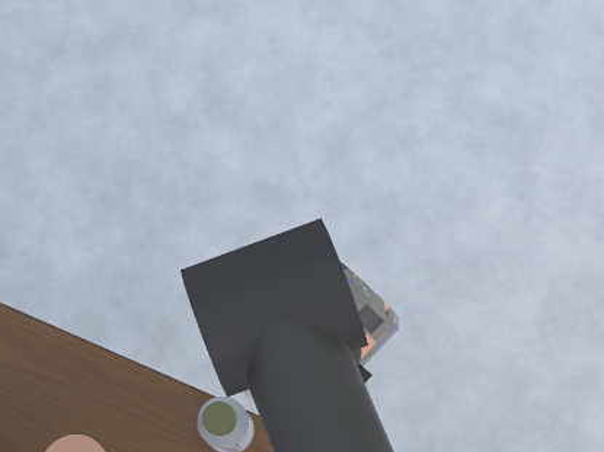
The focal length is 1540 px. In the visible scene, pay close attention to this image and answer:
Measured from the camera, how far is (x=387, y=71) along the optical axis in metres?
2.330

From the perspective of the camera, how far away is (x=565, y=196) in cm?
227.0

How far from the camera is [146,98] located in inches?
92.14

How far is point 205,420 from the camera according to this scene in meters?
1.363

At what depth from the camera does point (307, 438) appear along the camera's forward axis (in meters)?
0.866

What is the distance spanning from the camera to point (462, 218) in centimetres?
227.0

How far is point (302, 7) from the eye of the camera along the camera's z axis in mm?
2362
